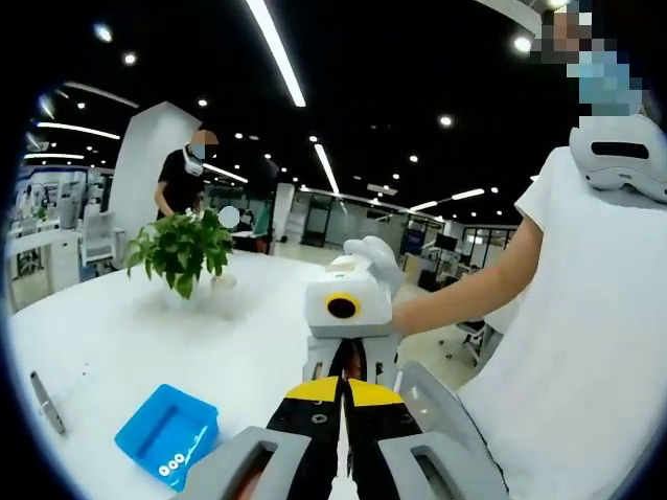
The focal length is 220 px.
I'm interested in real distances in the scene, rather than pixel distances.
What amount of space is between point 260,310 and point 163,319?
363mm

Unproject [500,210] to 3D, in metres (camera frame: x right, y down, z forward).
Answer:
(4.263, -1.135, 4.464)

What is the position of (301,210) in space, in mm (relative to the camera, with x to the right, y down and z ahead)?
(-794, -979, 5405)

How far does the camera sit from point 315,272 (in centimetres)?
149.0

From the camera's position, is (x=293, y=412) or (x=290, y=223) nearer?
(x=293, y=412)

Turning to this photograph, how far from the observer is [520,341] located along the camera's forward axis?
0.18 meters

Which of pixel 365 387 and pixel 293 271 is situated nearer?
pixel 365 387

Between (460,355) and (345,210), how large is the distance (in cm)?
406.6

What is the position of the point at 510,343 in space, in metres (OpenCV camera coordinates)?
(0.232, 0.117, 0.201)

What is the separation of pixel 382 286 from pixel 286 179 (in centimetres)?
552.7

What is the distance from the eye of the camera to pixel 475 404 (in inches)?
7.84

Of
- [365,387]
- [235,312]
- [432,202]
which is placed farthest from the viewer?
[432,202]

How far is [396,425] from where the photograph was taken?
0.184 ft

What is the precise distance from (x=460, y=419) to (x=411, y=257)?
4968mm

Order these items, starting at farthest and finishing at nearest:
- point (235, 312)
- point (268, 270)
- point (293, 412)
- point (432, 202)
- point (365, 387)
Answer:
point (432, 202)
point (268, 270)
point (235, 312)
point (365, 387)
point (293, 412)

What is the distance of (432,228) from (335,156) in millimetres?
3030

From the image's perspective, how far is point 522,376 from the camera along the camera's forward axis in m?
0.15

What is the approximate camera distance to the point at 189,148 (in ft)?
4.18

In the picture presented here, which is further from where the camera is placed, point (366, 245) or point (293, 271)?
point (293, 271)

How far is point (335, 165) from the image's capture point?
4.97 metres

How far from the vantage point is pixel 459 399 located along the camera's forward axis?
235 mm

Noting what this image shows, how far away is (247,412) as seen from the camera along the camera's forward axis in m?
0.30

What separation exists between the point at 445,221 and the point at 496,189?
177.8 cm
